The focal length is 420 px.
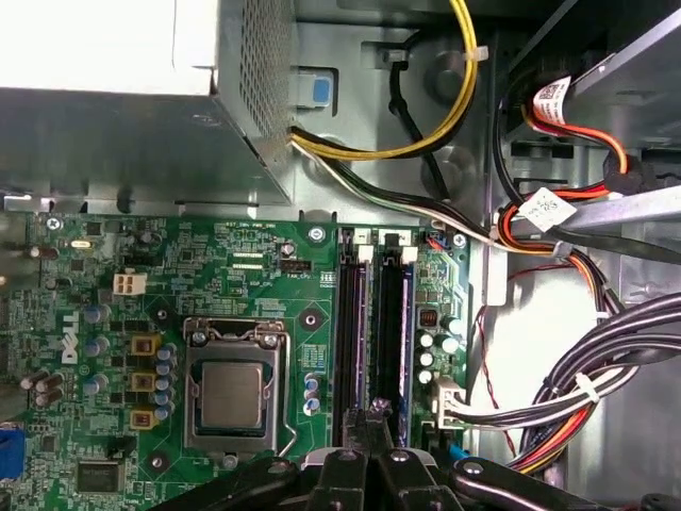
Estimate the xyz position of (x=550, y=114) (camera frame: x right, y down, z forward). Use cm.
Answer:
(8.1, -5.6, 16.0)

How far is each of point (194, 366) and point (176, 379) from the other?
13mm

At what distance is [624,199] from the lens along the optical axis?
0.392 feet

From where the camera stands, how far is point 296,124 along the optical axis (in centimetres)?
21.8

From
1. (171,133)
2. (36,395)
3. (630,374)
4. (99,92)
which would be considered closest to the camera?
(99,92)

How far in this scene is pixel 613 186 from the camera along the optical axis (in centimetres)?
14.3

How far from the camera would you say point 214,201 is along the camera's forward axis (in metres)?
0.21

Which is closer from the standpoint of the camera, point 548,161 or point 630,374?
point 630,374

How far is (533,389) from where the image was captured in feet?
0.76

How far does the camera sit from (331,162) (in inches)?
7.95

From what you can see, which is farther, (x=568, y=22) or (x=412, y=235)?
(x=412, y=235)

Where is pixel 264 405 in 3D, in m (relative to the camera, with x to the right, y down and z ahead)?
(-0.037, 0.071, 0.208)

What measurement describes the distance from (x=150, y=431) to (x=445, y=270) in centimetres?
17.0

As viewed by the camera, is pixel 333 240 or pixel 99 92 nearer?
pixel 99 92

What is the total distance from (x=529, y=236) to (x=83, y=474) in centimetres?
24.9

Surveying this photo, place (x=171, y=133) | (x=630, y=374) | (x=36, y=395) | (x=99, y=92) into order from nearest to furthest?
(x=99, y=92) → (x=171, y=133) → (x=630, y=374) → (x=36, y=395)

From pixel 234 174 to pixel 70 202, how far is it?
128 mm

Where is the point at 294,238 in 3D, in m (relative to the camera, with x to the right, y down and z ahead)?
(-0.023, -0.011, 0.214)

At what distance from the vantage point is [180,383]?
0.690ft

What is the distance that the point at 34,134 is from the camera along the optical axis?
0.10 meters

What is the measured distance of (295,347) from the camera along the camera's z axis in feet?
0.70

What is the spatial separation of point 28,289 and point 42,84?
0.589 ft
